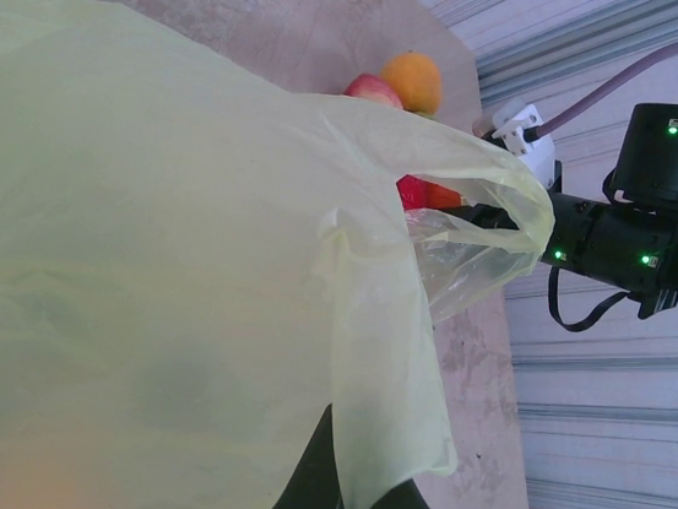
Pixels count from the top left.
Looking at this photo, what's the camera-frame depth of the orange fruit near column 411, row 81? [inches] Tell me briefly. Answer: 17.4 in from the camera.
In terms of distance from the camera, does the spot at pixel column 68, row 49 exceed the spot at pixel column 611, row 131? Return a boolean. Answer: false
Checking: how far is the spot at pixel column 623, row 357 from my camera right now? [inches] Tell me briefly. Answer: Estimated at 26.2 in.
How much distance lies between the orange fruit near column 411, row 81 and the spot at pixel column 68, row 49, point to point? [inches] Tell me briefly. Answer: My estimate is 11.5 in.
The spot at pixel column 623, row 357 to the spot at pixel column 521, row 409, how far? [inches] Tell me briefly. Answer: Looks like 6.8 in.
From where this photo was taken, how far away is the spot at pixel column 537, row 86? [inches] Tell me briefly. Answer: The depth is 29.6 in.
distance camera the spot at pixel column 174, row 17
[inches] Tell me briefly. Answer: I'd say 12.4 in.
